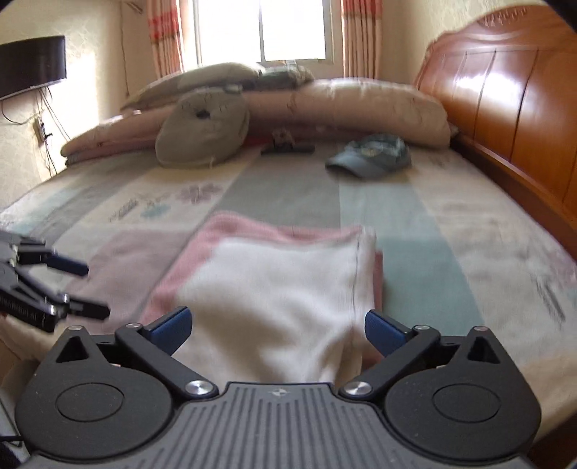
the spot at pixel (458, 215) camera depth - 43 cm
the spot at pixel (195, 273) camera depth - 27 cm
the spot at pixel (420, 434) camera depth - 4 cm
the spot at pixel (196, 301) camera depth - 23 cm
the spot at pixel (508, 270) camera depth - 28 cm
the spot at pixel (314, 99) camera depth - 81 cm
